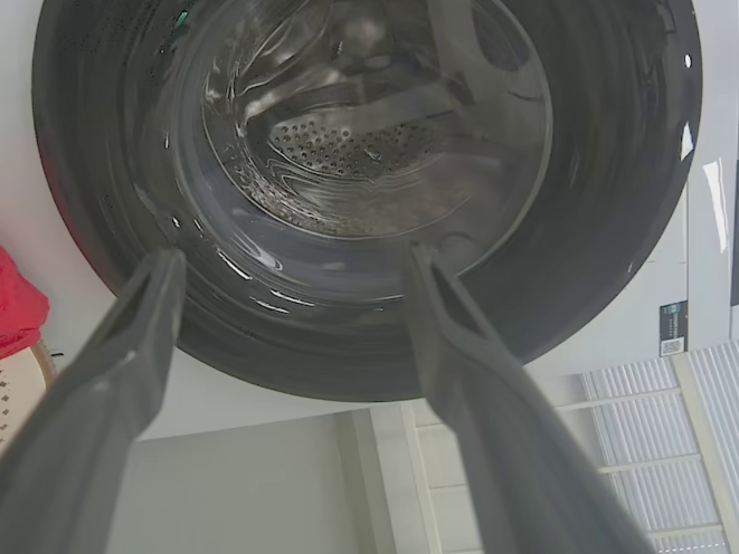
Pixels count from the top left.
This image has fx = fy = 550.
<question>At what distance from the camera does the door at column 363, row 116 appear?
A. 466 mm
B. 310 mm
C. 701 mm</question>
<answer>A. 466 mm</answer>
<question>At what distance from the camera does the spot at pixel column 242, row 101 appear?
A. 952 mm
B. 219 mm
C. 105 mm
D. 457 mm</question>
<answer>D. 457 mm</answer>
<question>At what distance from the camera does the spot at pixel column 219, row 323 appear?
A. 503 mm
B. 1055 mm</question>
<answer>A. 503 mm</answer>
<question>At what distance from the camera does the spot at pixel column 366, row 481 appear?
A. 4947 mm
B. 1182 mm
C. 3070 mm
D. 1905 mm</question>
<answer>D. 1905 mm</answer>
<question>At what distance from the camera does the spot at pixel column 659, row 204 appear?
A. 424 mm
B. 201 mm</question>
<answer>A. 424 mm</answer>
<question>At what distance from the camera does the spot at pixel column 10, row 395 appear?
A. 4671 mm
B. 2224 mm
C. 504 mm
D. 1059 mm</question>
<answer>C. 504 mm</answer>
